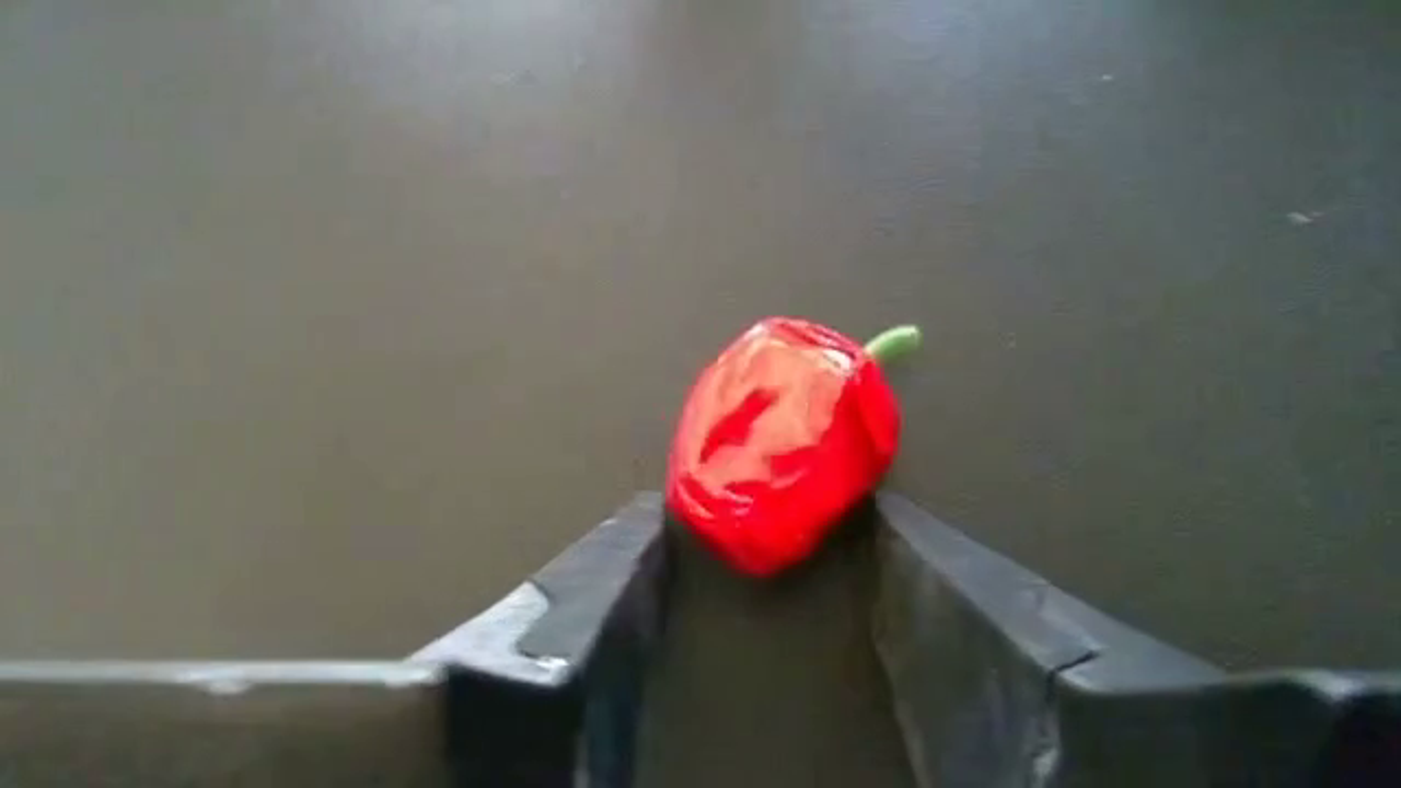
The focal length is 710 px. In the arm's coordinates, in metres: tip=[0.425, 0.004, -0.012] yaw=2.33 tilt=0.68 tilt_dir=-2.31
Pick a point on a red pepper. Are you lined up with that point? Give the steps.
Red pepper: at (784, 441)
Going straight down, the gripper lands at: (772, 524)
Offset right in the picture ≈ 0.002 m
Offset up in the picture ≈ 0.008 m
Picture right, in the arm's axes = (cos(yaw), sin(yaw)) = (cos(2.33), sin(2.33)) = (-0.688, 0.725)
Picture up, in the arm's axes = (-sin(yaw), cos(yaw)) = (-0.725, -0.688)
Move = offset right · picture right + offset up · picture up = 0.002 · (-0.688, 0.725) + 0.008 · (-0.725, -0.688) = (-0.007, -0.004) m
Target = tip + move = (0.425, 0.004) + (-0.007, -0.004) = (0.418, 0.000) m
Distance to move = √((-0.007)² + (-0.004)²) = 0.008 m
Lined up (within 0.02 m)? 0.008 < 0.02, so yes
